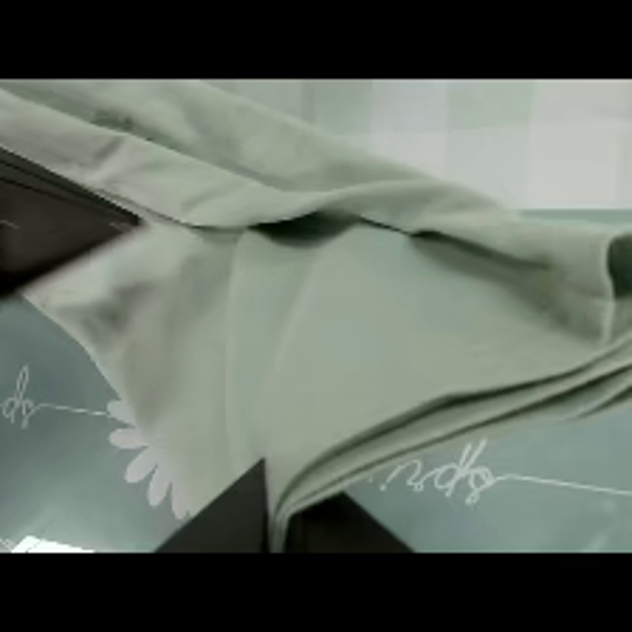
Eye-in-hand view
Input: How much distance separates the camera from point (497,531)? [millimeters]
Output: 346 mm
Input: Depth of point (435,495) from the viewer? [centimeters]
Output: 35.8 cm
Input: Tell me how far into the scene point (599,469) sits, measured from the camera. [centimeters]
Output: 32.4 cm
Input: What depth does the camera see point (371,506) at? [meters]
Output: 0.374 m
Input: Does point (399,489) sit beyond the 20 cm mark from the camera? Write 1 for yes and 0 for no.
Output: 1
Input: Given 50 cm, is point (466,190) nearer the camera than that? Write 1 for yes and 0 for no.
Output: 1
